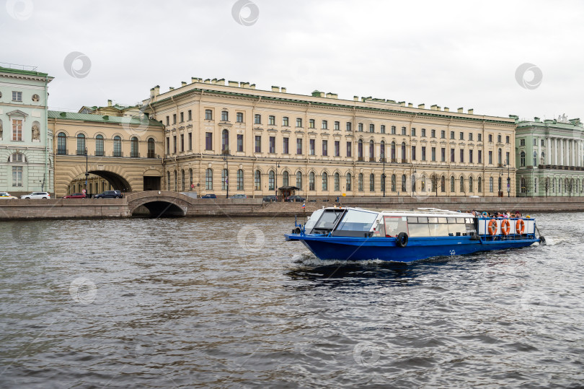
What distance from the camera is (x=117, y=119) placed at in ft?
227

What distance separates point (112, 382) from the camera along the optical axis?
9.37m

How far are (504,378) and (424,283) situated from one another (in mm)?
8762

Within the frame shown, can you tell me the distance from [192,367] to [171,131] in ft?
209

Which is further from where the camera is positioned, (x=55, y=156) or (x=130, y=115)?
(x=130, y=115)

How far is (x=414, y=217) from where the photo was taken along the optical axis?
2375 centimetres

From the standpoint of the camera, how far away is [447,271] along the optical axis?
70.1 ft

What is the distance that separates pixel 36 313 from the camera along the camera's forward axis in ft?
45.3

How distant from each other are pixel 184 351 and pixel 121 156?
60662 mm

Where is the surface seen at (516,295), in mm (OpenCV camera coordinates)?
(6600, 2966, 16797)

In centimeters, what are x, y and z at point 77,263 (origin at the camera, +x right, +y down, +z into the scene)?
(-841, 269, 2242)

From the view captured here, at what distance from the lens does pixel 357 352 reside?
11.0 metres

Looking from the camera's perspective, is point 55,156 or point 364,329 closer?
point 364,329

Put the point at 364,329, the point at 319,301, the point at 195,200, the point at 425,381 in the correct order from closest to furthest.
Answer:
1. the point at 425,381
2. the point at 364,329
3. the point at 319,301
4. the point at 195,200

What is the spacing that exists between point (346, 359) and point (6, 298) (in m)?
10.0

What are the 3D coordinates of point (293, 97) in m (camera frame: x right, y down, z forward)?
(0.23, -12.44, 73.62)

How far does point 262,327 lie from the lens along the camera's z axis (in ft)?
41.3

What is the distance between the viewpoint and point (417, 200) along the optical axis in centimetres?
7006

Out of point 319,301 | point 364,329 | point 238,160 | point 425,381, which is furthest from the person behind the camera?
point 238,160

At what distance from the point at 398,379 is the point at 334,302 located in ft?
19.0

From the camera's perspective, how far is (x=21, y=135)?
2199 inches

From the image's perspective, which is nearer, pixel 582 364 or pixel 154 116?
pixel 582 364

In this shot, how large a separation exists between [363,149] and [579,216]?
28.2 meters
